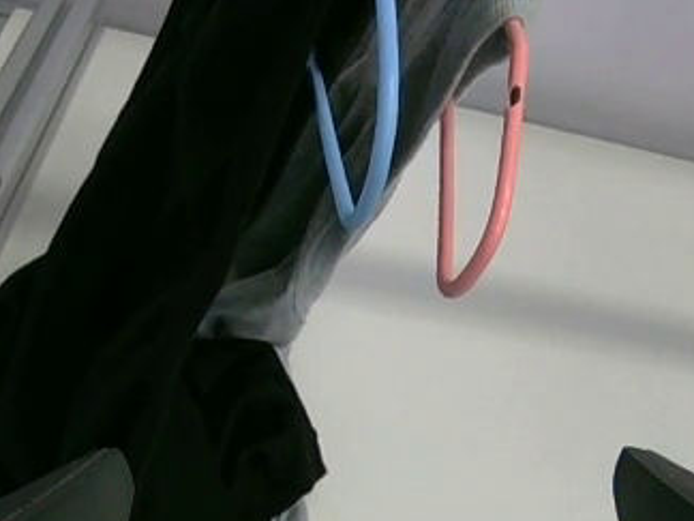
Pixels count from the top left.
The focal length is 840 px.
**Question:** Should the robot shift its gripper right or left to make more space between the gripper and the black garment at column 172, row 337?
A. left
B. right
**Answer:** B.

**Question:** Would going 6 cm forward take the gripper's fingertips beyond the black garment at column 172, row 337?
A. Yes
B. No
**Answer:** B.

